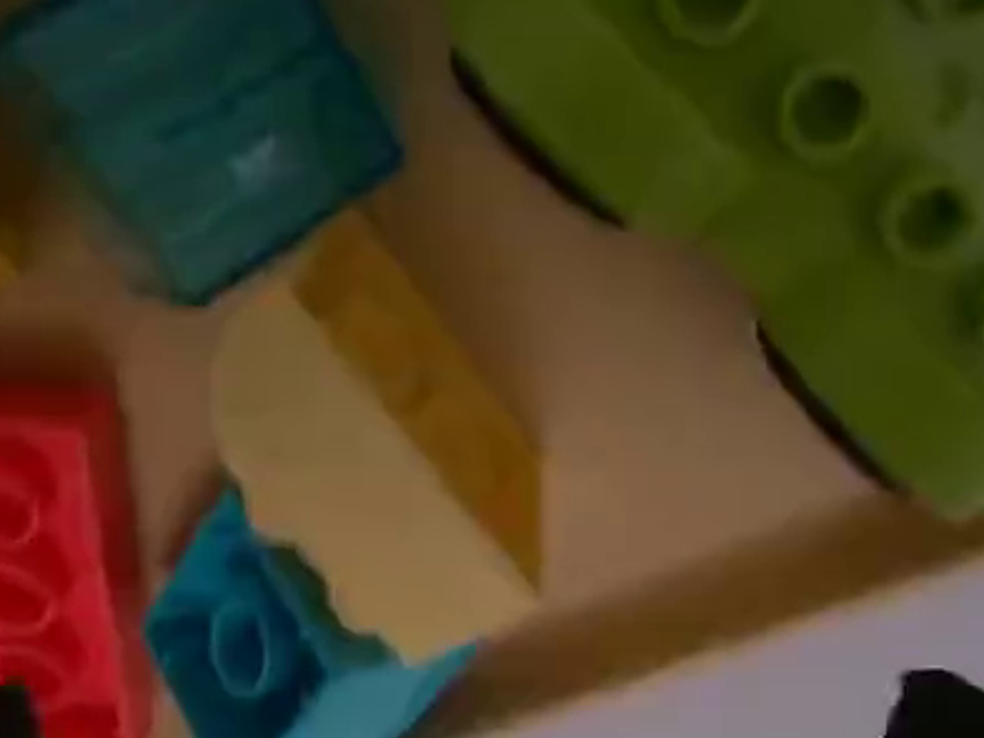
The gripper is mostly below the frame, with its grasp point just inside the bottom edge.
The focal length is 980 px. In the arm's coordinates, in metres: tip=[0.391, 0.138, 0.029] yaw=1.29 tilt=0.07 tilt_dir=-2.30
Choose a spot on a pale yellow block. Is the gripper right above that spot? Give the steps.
Pale yellow block: at (376, 459)
Where the gripper would land: (481, 604)
Gap right in the picture ~ -0.011 m
Gap up in the picture ~ 0.019 m
Picture right, in the arm's axes = (cos(yaw), sin(yaw)) = (cos(1.29), sin(1.29)) = (0.277, 0.961)
Picture up, in the arm's axes = (-sin(yaw), cos(yaw)) = (-0.961, 0.277)
Move = gap right * picture right + gap up * picture up = -0.011 * (0.277, 0.961) + 0.019 * (-0.961, 0.277) = (-0.021, -0.005) m
New position = tip + move = (0.391, 0.138) + (-0.021, -0.005) = (0.370, 0.133) m
Length of the move = sqrt((-0.021)**2 + (-0.005)**2) = 0.022 m
Lined up (within 0.02 m)? 0.022 >= 0.02, so no
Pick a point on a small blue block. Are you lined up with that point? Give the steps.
Small blue block: at (291, 701)
Where the gripper would land: (481, 604)
Gap right in the picture ~ -0.027 m
Gap up in the picture ~ -0.025 m
Picture right, in the arm's axes = (cos(yaw), sin(yaw)) = (cos(1.29), sin(1.29)) = (0.277, 0.961)
Picture up, in the arm's axes = (-sin(yaw), cos(yaw)) = (-0.961, 0.277)
Move = gap right * picture right + gap up * picture up = -0.027 * (0.277, 0.961) + (-0.025) * (-0.961, 0.277) = (0.017, -0.033) m
New position = tip + move = (0.391, 0.138) + (0.017, -0.033) = (0.408, 0.105) m
Length of the move = sqrt(0.017**2 + (-0.033)**2) = 0.037 m
Lined up (within 0.02 m)? 0.037 >= 0.02, so no
